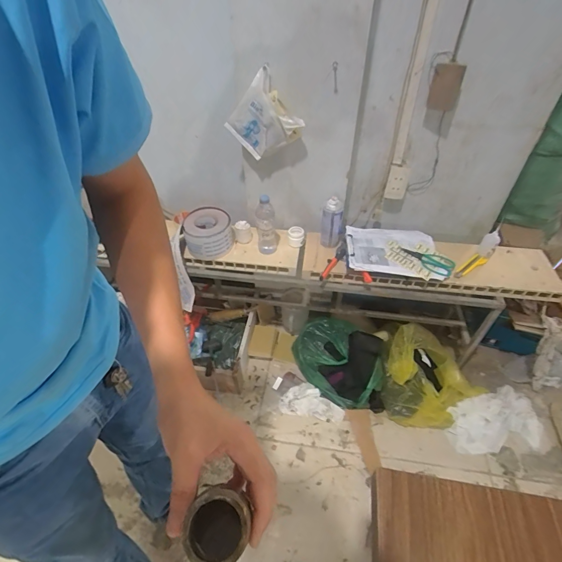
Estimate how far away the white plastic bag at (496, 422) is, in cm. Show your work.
Edges: (446, 431), (543, 431)
Actual size ≈ 35.7 cm
Apparent size = 543 − 446 = 97 px
Focal length ≈ 340 px
Distance from the camera = focal length × actual size / apparent size = 340 × 35.7 / 97 = 125.1 cm
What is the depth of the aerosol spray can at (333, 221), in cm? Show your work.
Edges: (333, 196), (330, 247)
Actual size ≈ 17.5 cm
Apparent size = √((333 − 330)² + (247 − 196)²) = 51 px
Distance from the camera = focal length × actual size / apparent size = 340 × 17.5 / 51 = 116.7 cm
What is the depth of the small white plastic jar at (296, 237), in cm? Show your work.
Edges: (296, 226), (296, 248)
Actual size ≈ 7.9 cm
Apparent size = 248 − 226 = 22 px
Distance from the camera = focal length × actual size / apparent size = 340 × 7.9 / 22 = 122.1 cm
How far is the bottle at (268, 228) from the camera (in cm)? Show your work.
Edges: (263, 194), (269, 254)
Actual size ≈ 20.1 cm
Apparent size = √((269 − 263)² + (254 − 194)²) = 60 px
Distance from the camera = focal length × actual size / apparent size = 340 × 20.1 / 60 = 113.9 cm
